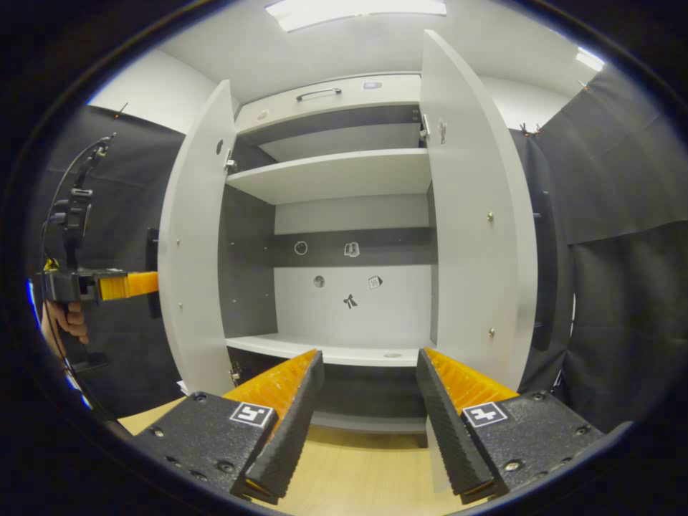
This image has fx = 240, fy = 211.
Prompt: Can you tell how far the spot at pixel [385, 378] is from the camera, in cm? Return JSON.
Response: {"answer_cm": 54.9}

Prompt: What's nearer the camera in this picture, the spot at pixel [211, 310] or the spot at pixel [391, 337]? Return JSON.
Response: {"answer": "spot at pixel [211, 310]"}

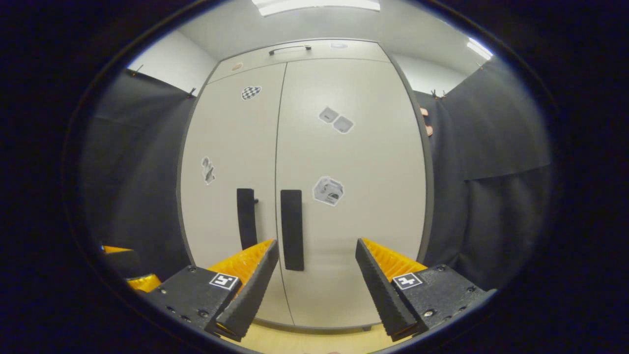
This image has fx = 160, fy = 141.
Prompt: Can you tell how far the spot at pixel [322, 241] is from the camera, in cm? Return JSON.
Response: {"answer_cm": 23.4}

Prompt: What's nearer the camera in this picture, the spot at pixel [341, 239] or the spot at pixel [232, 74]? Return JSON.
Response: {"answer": "spot at pixel [341, 239]"}

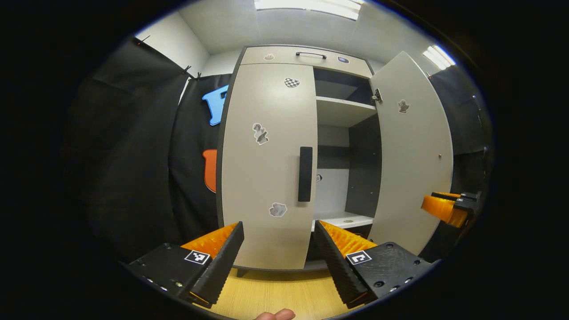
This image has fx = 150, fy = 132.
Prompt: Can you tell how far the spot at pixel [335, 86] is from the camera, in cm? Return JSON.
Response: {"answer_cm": 48.3}

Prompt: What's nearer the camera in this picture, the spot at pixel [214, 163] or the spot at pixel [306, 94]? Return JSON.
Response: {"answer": "spot at pixel [306, 94]"}

